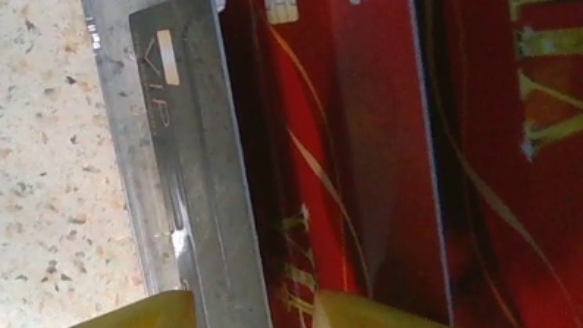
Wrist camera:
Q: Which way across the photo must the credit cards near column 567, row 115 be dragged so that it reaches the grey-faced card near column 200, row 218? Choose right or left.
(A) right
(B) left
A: B
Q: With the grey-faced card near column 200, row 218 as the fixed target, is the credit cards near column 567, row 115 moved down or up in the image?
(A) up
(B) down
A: B
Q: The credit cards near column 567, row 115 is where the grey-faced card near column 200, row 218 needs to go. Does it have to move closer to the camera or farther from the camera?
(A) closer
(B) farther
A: A
